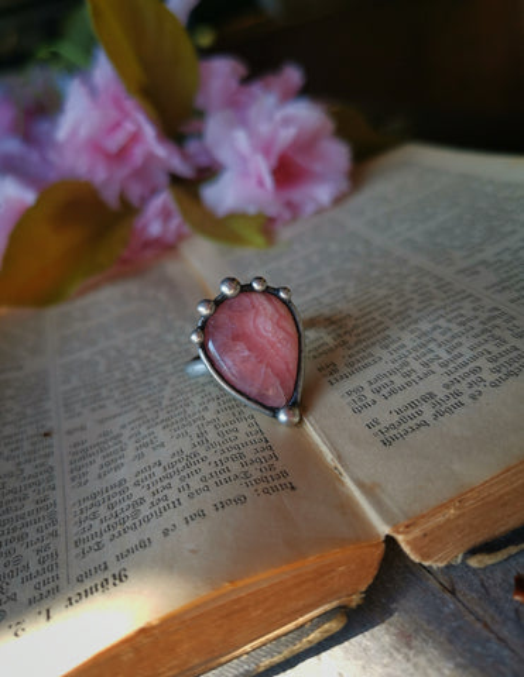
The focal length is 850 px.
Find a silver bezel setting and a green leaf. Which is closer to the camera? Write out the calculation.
Silver bezel setting: pixel (199, 342), depth ≈ 17.0 cm
Green leaf: pixel (219, 224), depth ≈ 22.4 cm
Comparison: 17.0 < 22.4
Closer: silver bezel setting
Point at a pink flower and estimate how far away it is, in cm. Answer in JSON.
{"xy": [113, 140], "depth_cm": 22.3}
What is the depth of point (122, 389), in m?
0.182
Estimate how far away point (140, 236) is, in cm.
23.8
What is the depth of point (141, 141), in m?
0.226
